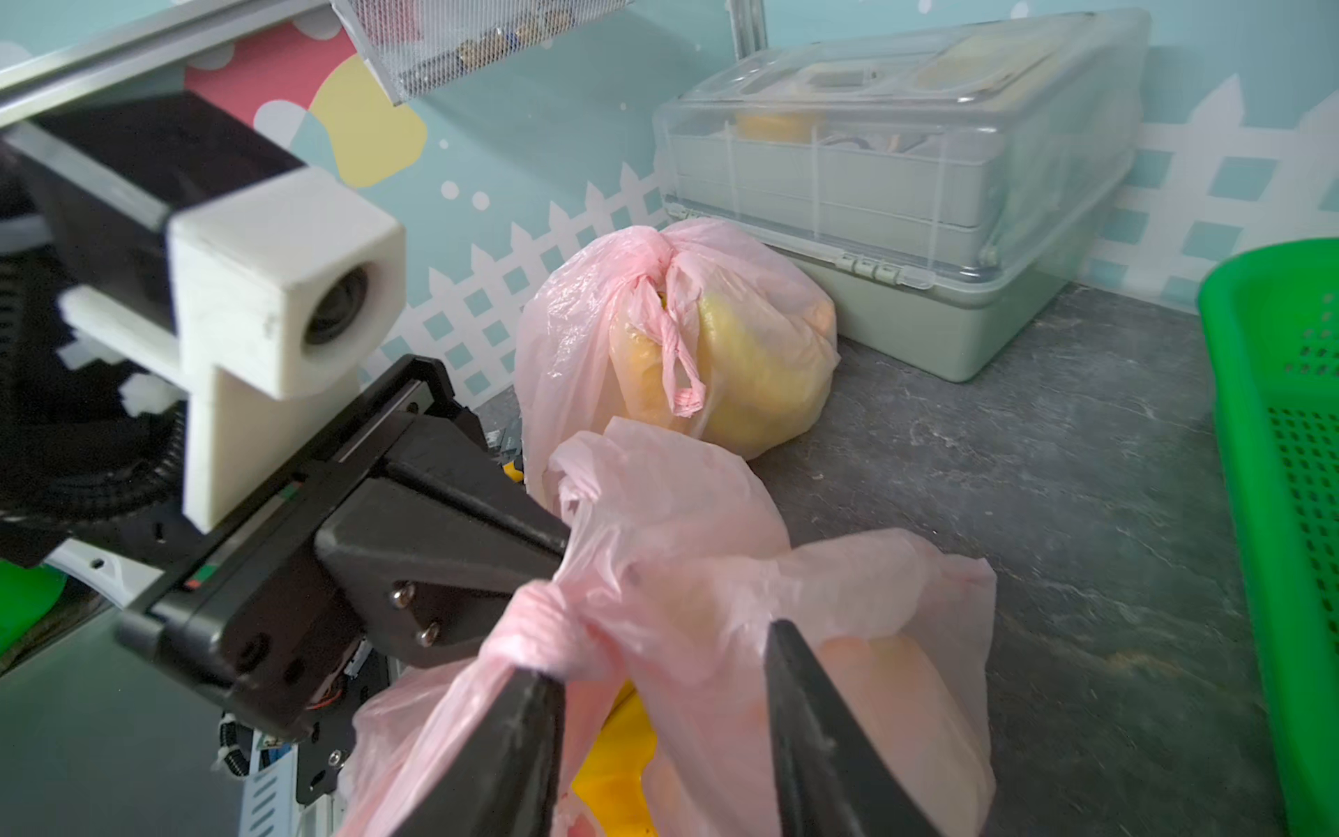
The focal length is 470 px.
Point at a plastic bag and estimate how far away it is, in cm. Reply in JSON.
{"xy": [681, 333], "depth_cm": 31.5}
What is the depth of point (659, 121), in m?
0.567
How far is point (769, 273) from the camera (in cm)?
39.8
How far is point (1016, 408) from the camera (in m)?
0.396
